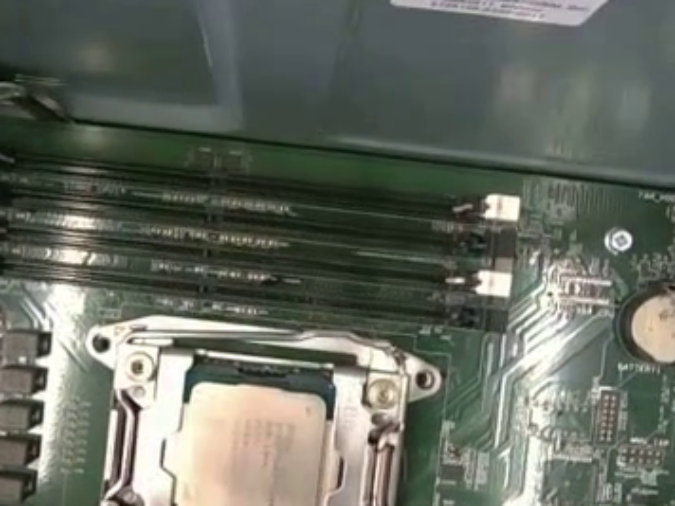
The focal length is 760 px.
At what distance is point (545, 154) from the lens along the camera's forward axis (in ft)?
0.70

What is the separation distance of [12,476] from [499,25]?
0.563 feet

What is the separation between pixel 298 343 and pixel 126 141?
7.7cm

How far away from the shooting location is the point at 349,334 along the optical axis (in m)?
0.22

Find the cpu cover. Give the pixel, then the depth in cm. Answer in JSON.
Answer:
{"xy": [385, 478], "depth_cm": 21.0}

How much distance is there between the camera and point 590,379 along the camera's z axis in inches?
8.82

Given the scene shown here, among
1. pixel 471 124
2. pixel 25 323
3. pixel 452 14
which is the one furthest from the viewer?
pixel 25 323

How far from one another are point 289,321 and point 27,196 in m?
0.08

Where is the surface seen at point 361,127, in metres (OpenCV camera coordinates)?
(0.006, -0.033, 0.202)

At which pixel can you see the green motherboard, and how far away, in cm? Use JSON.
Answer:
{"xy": [558, 459], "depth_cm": 22.2}

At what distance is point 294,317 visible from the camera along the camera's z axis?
0.707 ft

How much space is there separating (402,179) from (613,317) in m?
0.07

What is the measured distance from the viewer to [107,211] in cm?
21.2

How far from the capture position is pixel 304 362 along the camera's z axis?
21.2 cm

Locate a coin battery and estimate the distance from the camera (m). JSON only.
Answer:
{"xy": [656, 325], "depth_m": 0.221}

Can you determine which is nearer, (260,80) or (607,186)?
(260,80)

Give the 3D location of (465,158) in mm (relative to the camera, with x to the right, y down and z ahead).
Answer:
(36, -27, 220)

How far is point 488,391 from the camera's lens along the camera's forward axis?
22.1cm

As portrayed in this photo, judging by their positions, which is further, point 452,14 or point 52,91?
point 52,91

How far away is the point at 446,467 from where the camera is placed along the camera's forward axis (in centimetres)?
21.8
